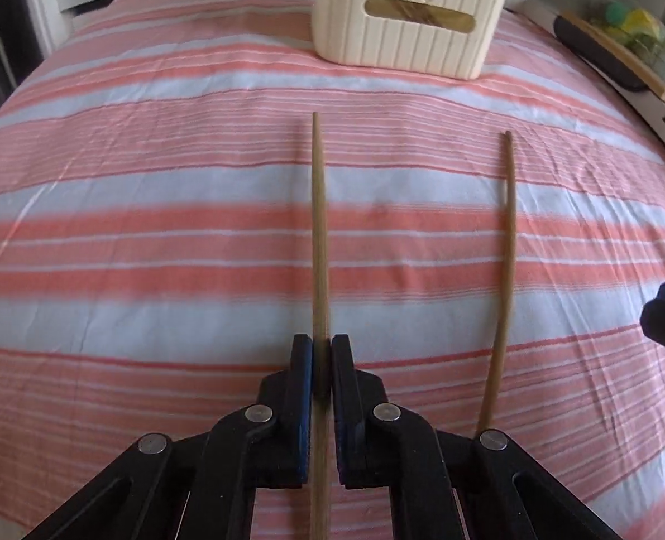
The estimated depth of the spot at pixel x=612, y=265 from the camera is 17.6 cm.
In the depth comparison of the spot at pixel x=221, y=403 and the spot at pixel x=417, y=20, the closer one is the spot at pixel x=221, y=403.
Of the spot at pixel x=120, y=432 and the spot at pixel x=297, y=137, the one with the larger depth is the spot at pixel x=297, y=137.
